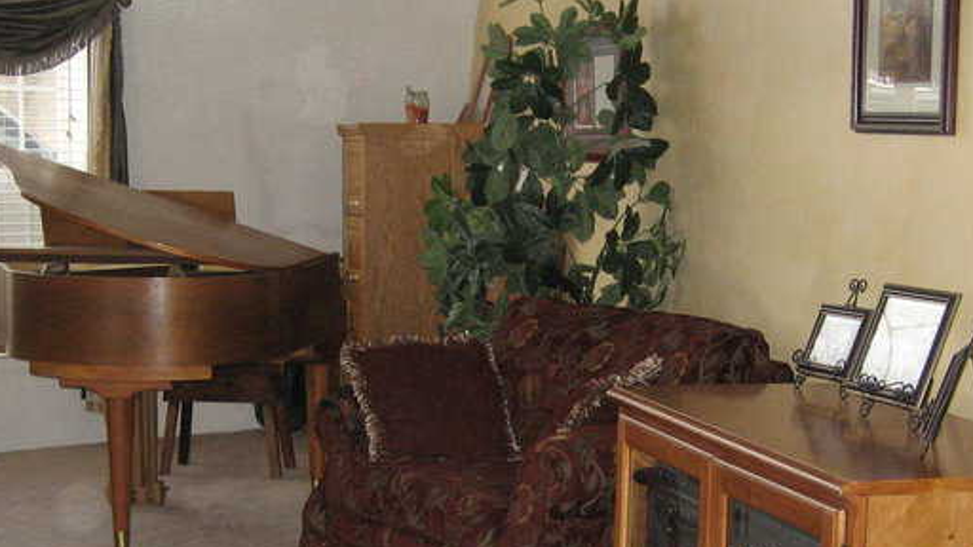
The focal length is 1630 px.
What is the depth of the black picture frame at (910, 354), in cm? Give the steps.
Opposite edges: (925, 288), (881, 402)
Physical size ≈ 27.3 cm
Size in the image = √((925 - 881)² + (402 - 288)²) = 122 px
Depth = focal length × physical size / size in the image = 1630 × 27.3 / 122 = 364.7 cm
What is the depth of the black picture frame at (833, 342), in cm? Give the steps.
Opposite edges: (847, 305), (818, 377)
Physical size ≈ 18.8 cm
Size in the image = √((847 - 818)² + (377 - 305)²) = 78 px
Depth = focal length × physical size / size in the image = 1630 × 18.8 / 78 = 392.9 cm
